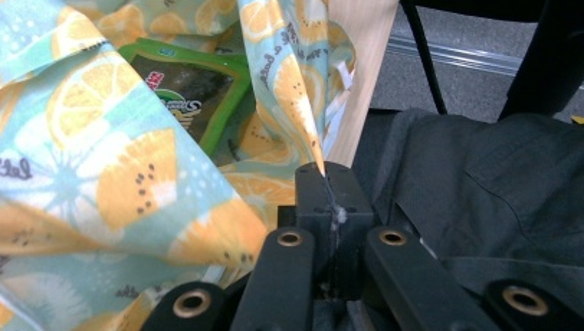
Prompt: What's the distance to the surface at (x=66, y=42) from the camera position (m)?
Response: 0.096 m.

Prompt: How far apart are the surface at (x=488, y=105) and the surface at (x=39, y=146) in real space, point to point (m)?
Response: 1.166 m.

Prompt: How far off is the surface at (x=66, y=42) from the surface at (x=209, y=22) (m)?
Response: 0.162 m.

Prompt: The surface at (x=537, y=48) or the surface at (x=42, y=184), farther from camera?
Response: The surface at (x=537, y=48).

Prompt: farther from camera: the surface at (x=343, y=318) than the surface at (x=39, y=146)? Yes or no?
Response: Yes.

